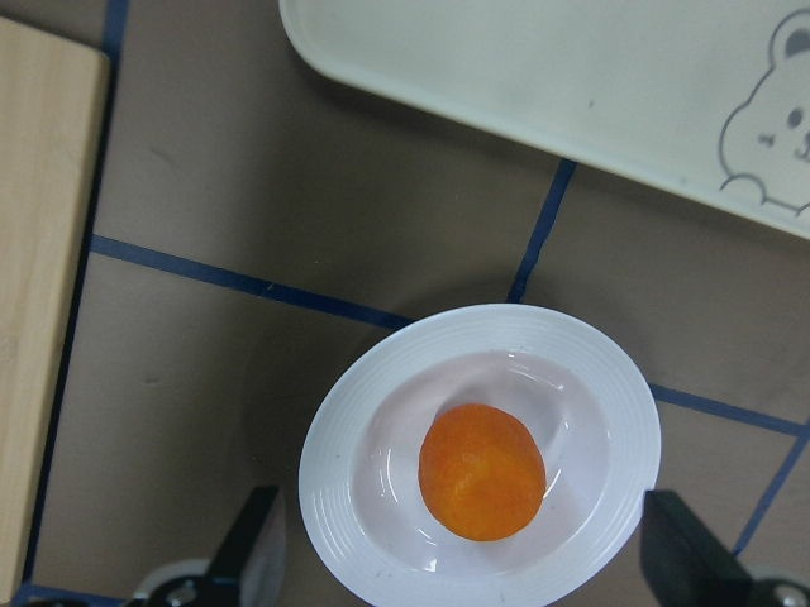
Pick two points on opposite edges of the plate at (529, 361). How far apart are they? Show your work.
True span ≈ 22.0 cm
Edge pixels: (303, 455), (658, 455)
Span in the image = 658 − 303 = 355 px
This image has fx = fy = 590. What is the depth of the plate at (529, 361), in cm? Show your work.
Depth = focal length × true span / span in the image = 590 × 22.0 / 355 = 36.6 cm
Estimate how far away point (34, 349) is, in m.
0.316
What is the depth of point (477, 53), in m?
0.306
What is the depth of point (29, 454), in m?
0.335
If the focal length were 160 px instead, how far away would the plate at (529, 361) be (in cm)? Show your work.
Depth = focal length × true span / span in the image = 160 × 22.0 / 355 = 9.9 cm
